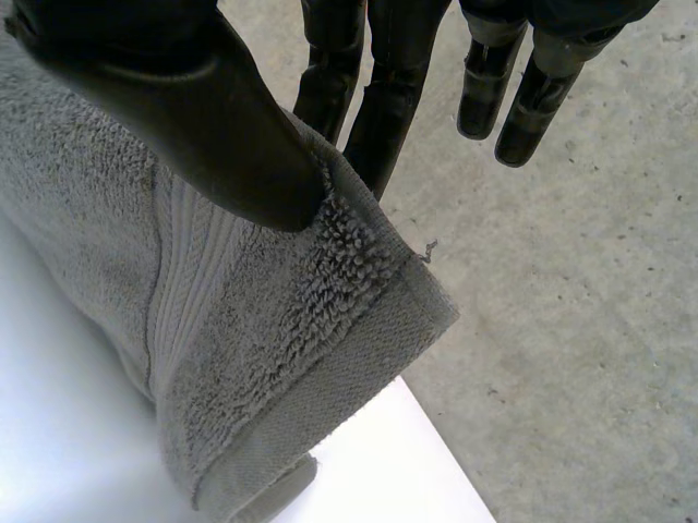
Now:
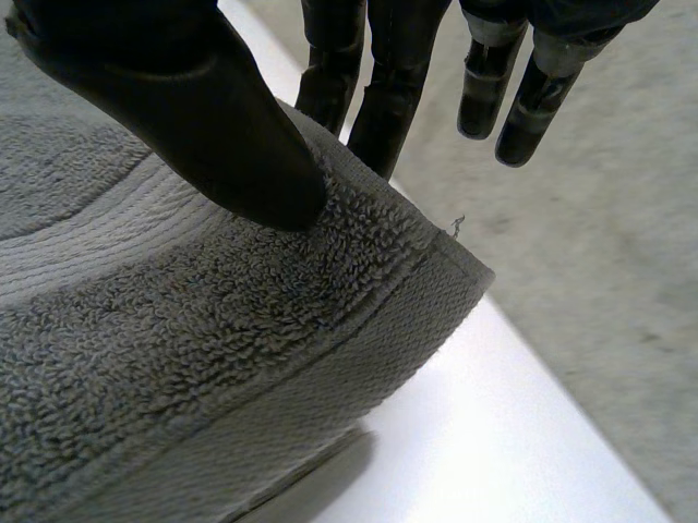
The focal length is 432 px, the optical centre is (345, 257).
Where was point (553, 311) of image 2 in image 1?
[431, 366]
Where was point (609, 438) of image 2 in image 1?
[462, 463]
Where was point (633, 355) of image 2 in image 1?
[481, 403]
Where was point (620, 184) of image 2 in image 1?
[481, 278]
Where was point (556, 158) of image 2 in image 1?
[440, 250]
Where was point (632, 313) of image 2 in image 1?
[482, 373]
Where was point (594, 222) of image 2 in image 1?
[463, 303]
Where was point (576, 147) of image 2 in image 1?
[454, 245]
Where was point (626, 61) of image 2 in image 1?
[491, 188]
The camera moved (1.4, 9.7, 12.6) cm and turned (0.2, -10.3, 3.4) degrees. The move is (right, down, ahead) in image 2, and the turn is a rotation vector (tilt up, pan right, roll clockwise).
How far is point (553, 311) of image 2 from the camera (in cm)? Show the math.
Match in image 1: (431, 366)
Lens distortion: small
Without the rotation = (431, 366) rotated by (-0.2, 10.3, -3.4) degrees = (523, 366)
Disparity in y = 366 − 311 = 55 px
Pixels from centre = 366 − 257 = 109 px
Depth = (focal length × move down − pixels from centre × move ahead) / disparity = (432 × 9.7 − 109 × 12.6) / 55 = (4190.4 − 1373.4) / 55 = 2817 / 55 = 51.2 cm
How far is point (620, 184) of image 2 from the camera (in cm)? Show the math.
Match in image 1: (481, 278)
Lens distortion: small
Without the rotation = (481, 278) rotated by (-0.2, 10.3, -3.4) degrees = (574, 270)
Disparity in y = 270 − 184 = 86 px
Pixels from centre = 270 − 257 = 13 px
Depth = (focal length × move down − pixels from centre × move ahead) / disparity = (432 × 9.7 − 13 × 12.6) / 86 = (4190.4 − 163.8) / 86 = 4026.6 / 86 = 46.8 cm
